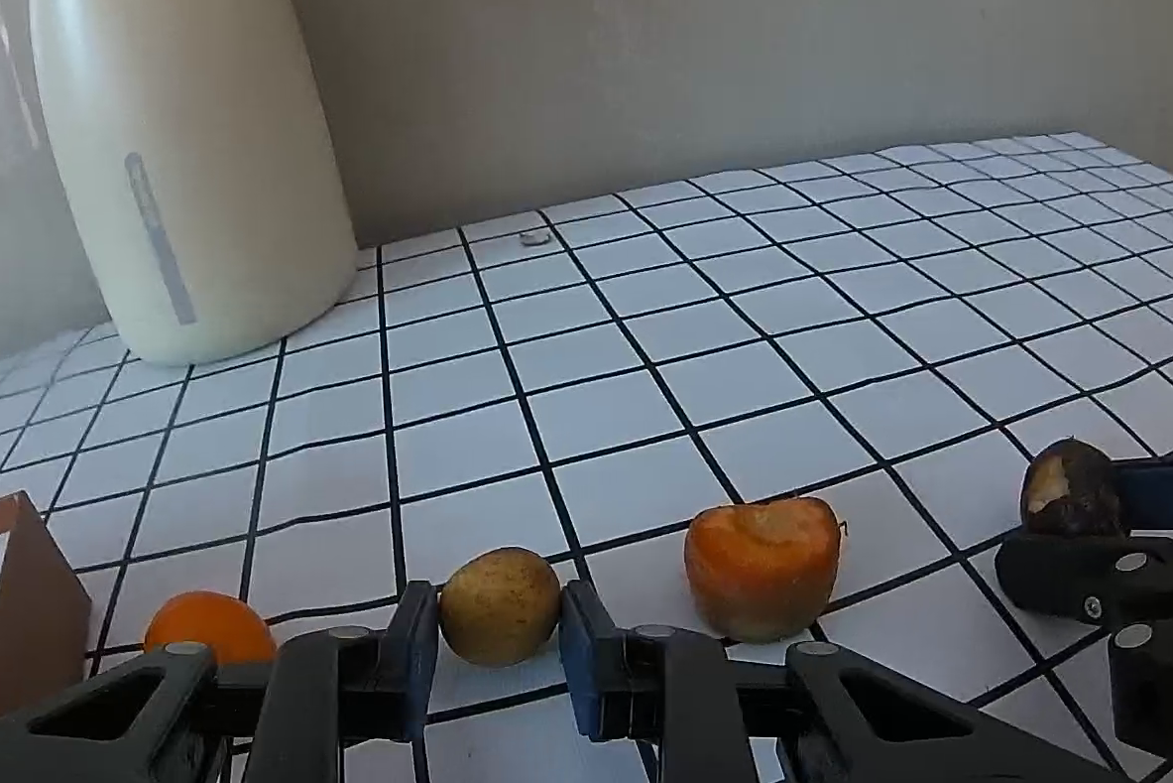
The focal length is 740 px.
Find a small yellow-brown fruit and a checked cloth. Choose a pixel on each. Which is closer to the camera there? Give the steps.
Small yellow-brown fruit: at (503, 607), depth: about 14.3 cm
Checked cloth: at (799, 291), depth: about 29.1 cm
Depths: 14.3 < 29.1
Closer to the camera: small yellow-brown fruit
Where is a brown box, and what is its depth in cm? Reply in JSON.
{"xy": [36, 602], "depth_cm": 16.4}
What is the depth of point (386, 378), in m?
0.287
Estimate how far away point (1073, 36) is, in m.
0.411
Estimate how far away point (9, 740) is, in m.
0.063
